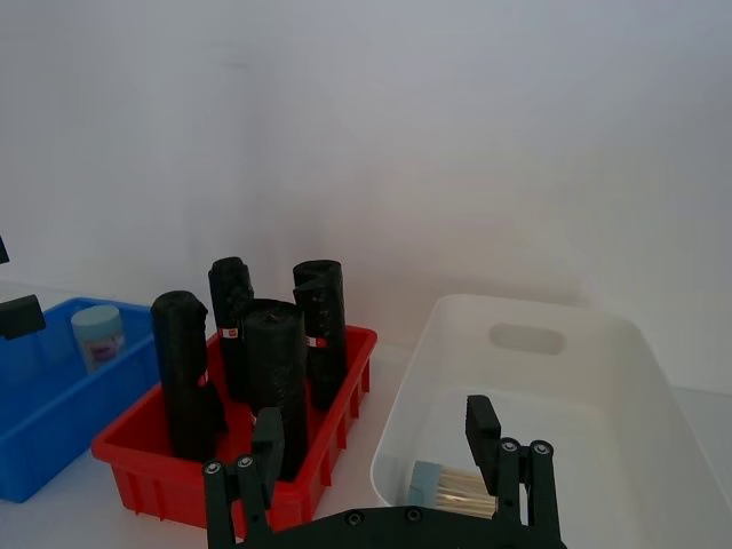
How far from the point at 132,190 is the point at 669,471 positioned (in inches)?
27.29

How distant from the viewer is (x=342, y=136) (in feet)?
1.74

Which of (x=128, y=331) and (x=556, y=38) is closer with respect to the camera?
(x=556, y=38)

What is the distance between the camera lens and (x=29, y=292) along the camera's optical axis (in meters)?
0.76

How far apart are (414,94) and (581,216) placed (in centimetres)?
22.5

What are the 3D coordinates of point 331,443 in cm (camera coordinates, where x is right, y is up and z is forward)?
(-2.9, -14.7, 39.2)

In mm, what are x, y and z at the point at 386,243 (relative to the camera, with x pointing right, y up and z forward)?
(27, 40, 566)

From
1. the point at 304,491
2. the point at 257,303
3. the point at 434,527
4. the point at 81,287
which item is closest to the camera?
the point at 434,527

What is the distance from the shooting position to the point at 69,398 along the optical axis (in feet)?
1.32

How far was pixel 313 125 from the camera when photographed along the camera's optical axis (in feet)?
1.76

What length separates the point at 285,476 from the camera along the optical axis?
37.9cm

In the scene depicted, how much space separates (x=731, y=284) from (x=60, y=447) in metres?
0.68

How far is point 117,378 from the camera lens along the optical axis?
454 millimetres

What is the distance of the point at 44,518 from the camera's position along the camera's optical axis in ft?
1.19

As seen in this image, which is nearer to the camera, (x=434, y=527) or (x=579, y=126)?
(x=434, y=527)

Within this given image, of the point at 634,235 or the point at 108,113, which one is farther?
the point at 108,113

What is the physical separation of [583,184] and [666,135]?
84 mm

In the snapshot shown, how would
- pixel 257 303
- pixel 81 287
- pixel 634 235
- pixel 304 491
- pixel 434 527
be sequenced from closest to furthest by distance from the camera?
1. pixel 434 527
2. pixel 304 491
3. pixel 257 303
4. pixel 634 235
5. pixel 81 287

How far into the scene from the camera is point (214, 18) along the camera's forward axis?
522 mm

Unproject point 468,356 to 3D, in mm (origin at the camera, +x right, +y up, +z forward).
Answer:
(117, -91, 505)

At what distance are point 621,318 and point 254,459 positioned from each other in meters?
0.41

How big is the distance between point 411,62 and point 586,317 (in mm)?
323

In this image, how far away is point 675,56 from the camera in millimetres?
409
